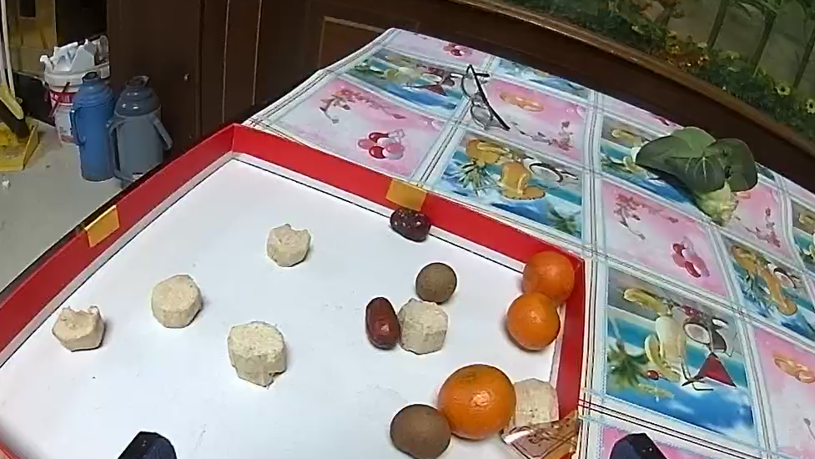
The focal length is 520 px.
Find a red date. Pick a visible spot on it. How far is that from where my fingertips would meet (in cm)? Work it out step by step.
Where the fingertips would meet: pixel (392, 421), depth ≈ 13.1 cm
Red date: pixel (381, 321), depth ≈ 24.1 cm
Forward = object depth − fingertip depth = 24.1 − 13.1 = 11.0 cm
Right of the fingertips ≈ -0.5 cm
Down from the fingertips ≈ -1.9 cm
Total distance = √(forward² + right² + down²) = √(11.0² + (-0.5)² + (-1.9)²) = 11.2 cm
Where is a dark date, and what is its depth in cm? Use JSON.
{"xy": [409, 224], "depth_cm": 30.8}
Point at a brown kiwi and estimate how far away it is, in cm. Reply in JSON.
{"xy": [419, 432], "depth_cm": 20.0}
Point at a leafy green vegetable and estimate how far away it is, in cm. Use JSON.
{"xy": [701, 165], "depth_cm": 44.6}
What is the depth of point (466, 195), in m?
0.378
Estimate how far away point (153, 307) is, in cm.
22.0
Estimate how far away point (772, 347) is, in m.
0.320
